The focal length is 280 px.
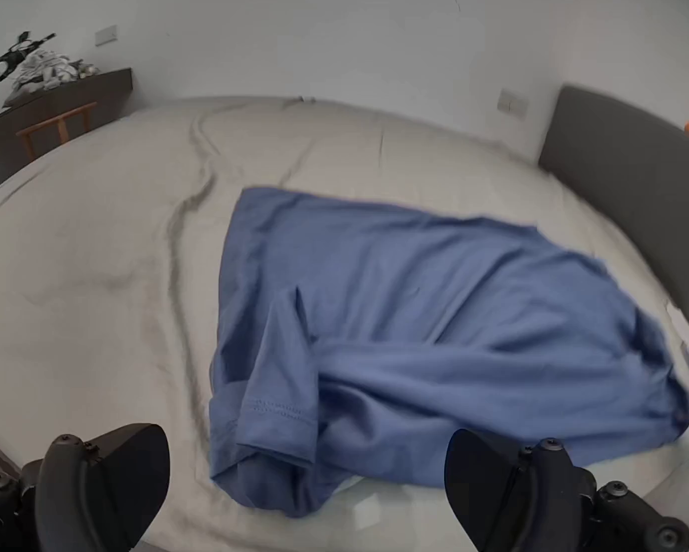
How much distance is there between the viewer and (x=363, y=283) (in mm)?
258

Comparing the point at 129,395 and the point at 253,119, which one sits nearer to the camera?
the point at 129,395

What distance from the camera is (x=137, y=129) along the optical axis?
0.65 meters

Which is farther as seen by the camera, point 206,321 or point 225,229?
point 225,229

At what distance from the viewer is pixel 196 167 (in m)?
0.43

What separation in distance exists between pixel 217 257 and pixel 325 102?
120.8 cm

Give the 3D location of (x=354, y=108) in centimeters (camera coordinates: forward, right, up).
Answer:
(115.7, 6.5, 76.2)

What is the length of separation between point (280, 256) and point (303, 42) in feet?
4.22

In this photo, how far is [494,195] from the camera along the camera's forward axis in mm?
587

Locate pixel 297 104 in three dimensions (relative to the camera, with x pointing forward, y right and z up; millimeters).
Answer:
(1059, -181, 733)

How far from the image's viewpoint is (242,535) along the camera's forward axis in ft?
0.34

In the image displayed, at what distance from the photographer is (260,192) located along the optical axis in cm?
36.8

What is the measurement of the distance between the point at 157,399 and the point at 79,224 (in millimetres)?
305

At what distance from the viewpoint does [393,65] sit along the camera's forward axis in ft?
3.54

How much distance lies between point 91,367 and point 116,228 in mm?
200

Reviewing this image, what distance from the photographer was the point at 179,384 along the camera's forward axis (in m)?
0.16

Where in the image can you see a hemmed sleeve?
(275, 404)

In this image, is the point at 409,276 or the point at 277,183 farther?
the point at 277,183
